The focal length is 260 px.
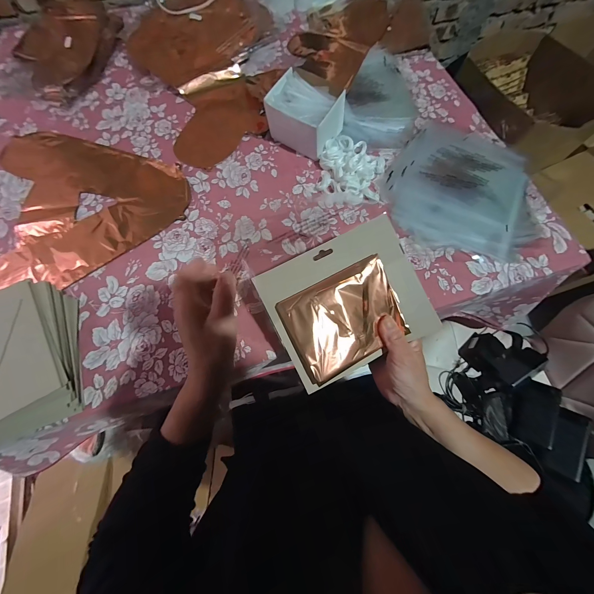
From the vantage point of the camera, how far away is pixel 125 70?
601 millimetres

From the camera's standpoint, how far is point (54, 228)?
452 millimetres

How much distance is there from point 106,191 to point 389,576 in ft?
2.096

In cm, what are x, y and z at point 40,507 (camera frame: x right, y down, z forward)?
(-68.1, 56.1, 69.3)

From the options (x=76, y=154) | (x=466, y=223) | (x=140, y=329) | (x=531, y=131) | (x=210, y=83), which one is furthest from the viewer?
(x=531, y=131)

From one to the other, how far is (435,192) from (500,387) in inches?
21.12

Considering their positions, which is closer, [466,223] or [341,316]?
[341,316]

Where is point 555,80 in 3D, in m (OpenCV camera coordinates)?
(1.050, -0.879, 1.057)

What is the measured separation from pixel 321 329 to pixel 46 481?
93.3cm

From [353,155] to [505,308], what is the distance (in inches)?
18.26

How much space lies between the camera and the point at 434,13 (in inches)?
37.92

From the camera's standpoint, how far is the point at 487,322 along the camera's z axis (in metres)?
0.634

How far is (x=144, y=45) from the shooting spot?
23.97 inches

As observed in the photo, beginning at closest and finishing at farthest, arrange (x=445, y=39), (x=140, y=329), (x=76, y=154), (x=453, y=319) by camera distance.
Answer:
1. (x=140, y=329)
2. (x=76, y=154)
3. (x=453, y=319)
4. (x=445, y=39)

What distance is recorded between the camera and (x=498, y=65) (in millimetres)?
1113

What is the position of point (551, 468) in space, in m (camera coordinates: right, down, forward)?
(0.572, 0.385, 0.585)

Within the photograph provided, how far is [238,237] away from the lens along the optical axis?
44.9 cm

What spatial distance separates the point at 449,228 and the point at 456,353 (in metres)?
0.410

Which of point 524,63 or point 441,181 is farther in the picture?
point 524,63

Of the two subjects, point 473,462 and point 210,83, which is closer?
point 473,462

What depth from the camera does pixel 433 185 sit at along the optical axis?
1.527ft

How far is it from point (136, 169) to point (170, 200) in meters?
0.105

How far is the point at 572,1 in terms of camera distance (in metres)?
1.067
